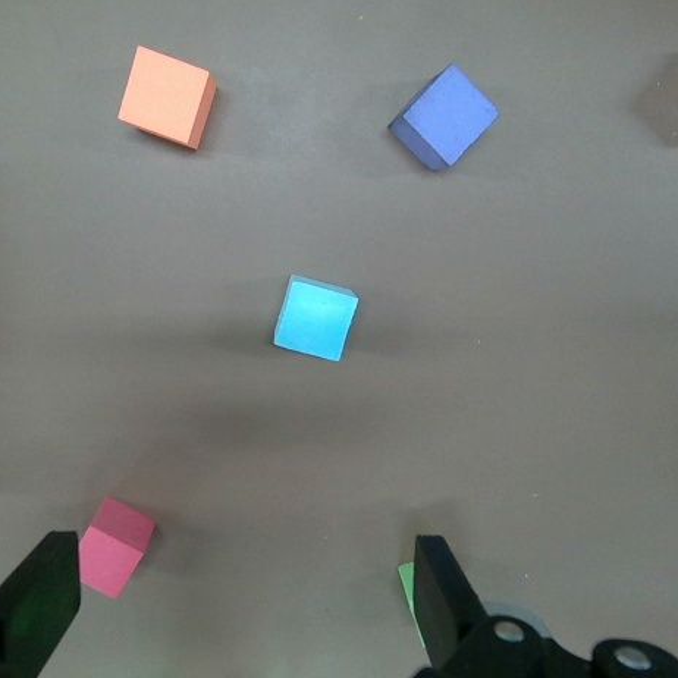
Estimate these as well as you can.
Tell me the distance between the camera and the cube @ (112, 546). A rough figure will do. ~0.55 m.
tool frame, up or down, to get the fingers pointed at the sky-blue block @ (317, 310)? Up.
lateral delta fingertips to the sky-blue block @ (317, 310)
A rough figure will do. Right: 0.04 m.
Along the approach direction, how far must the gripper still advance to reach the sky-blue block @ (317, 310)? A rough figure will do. ~0.34 m.
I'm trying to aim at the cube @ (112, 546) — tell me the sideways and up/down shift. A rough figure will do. Left: 0.16 m and down: 0.18 m.
